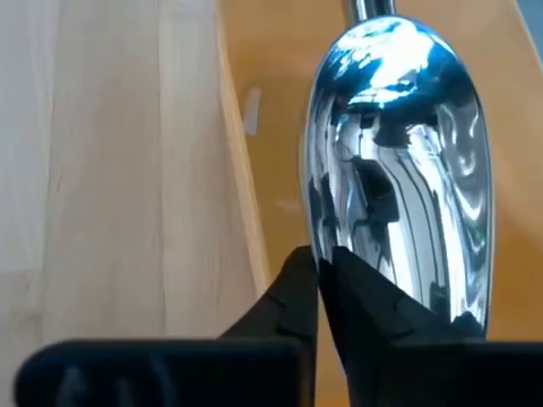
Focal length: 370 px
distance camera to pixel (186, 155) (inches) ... 7.5
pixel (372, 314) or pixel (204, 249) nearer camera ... pixel (372, 314)
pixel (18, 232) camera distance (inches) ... 6.3
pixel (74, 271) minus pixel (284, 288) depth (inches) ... 3.4
